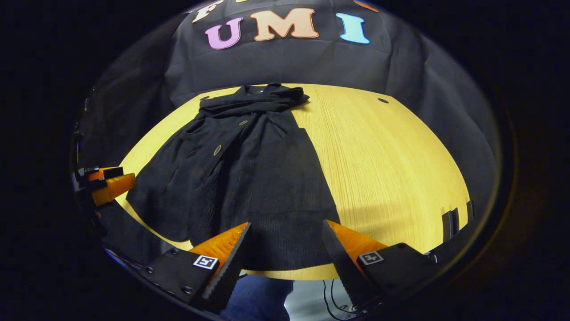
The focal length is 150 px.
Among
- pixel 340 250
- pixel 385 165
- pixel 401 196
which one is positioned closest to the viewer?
pixel 340 250

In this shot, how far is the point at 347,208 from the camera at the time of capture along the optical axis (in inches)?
6.94

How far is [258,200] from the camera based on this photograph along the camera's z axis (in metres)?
0.197

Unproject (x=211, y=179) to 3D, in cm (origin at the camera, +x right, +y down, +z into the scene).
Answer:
(-10.5, 0.8, 20.2)

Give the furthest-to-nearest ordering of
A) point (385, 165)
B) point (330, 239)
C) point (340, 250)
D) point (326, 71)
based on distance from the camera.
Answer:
point (326, 71) → point (385, 165) → point (330, 239) → point (340, 250)

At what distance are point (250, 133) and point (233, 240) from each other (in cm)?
24.9

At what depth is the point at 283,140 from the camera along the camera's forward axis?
277mm

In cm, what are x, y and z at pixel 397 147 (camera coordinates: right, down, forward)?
(26.5, -6.9, 25.2)

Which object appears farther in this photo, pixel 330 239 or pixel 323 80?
pixel 323 80

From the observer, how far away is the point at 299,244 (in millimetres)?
150

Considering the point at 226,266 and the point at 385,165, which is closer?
the point at 226,266

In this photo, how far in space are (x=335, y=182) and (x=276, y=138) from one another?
0.152m

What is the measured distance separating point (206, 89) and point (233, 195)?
1042 millimetres

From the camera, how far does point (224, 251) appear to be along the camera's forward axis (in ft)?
0.296

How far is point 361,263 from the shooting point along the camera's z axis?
0.205 ft

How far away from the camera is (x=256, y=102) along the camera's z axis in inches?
14.36

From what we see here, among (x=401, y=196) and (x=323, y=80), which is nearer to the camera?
(x=401, y=196)

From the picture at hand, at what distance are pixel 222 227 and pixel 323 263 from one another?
13.6 centimetres

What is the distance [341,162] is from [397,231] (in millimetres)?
158

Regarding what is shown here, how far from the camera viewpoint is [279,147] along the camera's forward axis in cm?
26.4

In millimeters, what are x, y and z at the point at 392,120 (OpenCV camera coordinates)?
(361, -199, 343)

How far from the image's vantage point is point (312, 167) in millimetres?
223

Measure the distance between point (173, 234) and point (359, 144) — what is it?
0.382 metres
